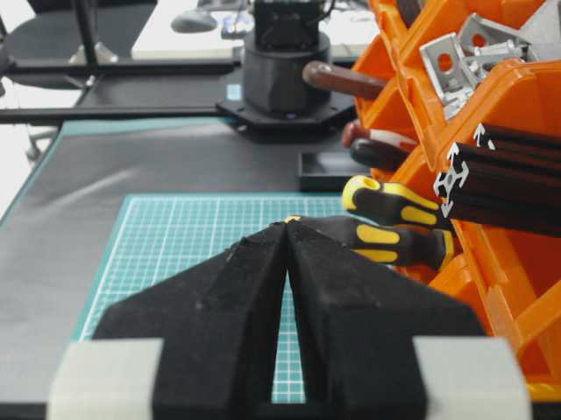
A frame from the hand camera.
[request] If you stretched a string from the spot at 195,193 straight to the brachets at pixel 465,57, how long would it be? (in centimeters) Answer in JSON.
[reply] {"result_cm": 38.6}
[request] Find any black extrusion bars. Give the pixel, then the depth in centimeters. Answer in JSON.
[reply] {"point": [500, 179], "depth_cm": 18.3}
